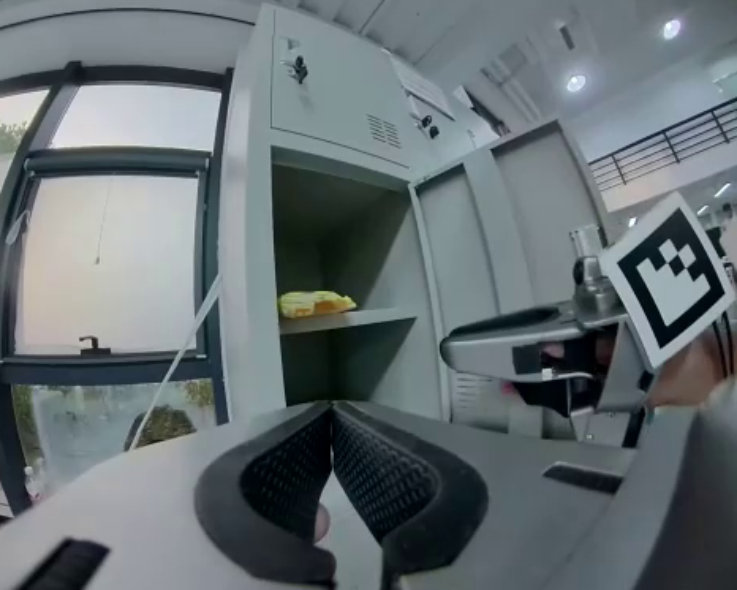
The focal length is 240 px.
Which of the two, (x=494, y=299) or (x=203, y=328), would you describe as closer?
(x=494, y=299)

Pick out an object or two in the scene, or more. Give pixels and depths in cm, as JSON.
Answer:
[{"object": "yellow packet", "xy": [315, 302], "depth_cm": 26.0}]

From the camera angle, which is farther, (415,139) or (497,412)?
(415,139)

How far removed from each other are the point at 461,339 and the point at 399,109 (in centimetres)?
49.1

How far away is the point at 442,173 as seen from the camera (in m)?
0.354

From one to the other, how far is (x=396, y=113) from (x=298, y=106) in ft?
0.775

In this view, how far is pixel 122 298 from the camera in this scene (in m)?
0.572

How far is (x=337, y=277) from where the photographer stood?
0.634m

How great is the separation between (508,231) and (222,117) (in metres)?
1.292

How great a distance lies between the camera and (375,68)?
426 millimetres

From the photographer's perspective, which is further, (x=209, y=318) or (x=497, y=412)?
(x=209, y=318)

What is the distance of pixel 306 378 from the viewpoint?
62.8 cm

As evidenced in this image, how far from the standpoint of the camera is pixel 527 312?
0.193 meters

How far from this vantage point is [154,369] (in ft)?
1.936

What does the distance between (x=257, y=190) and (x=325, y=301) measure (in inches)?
5.76

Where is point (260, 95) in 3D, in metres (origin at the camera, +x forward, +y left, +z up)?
(0.245, 0.138, 0.276)

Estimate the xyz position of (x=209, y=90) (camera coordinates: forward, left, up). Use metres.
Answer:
(0.869, 0.823, 1.134)

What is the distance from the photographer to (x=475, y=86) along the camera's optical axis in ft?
11.408
